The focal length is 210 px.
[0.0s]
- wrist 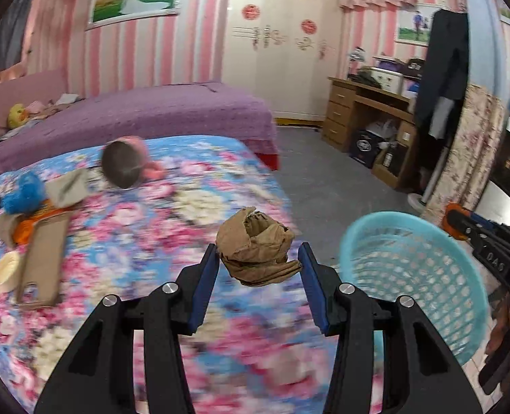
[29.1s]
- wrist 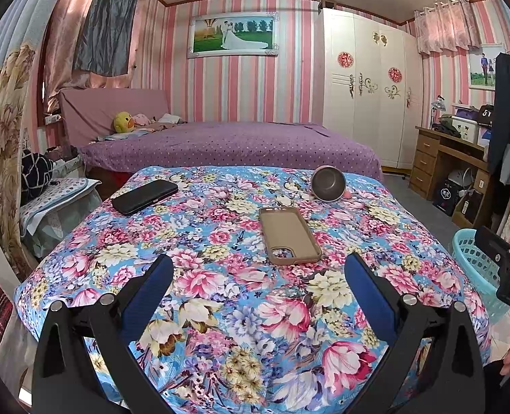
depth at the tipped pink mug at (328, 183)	1.5 feet
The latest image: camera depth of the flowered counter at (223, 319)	0.6 feet
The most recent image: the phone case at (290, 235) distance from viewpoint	1.1 feet
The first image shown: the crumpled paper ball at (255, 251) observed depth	0.4 feet
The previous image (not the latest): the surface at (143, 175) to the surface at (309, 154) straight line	5.7 feet
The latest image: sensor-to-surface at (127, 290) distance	0.2 feet
